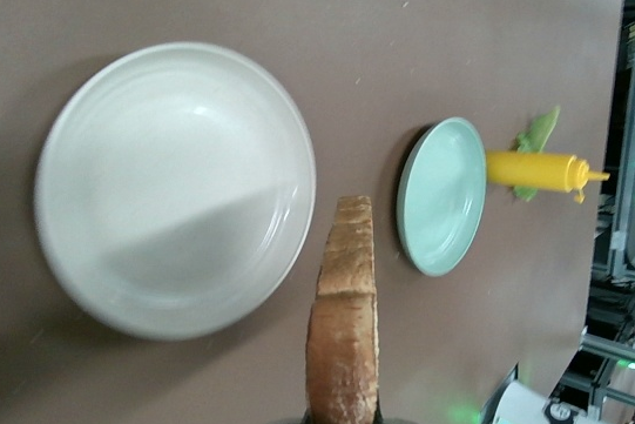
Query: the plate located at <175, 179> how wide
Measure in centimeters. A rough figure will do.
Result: 20 centimeters.
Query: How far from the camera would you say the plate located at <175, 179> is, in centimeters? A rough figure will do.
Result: 30 centimeters.
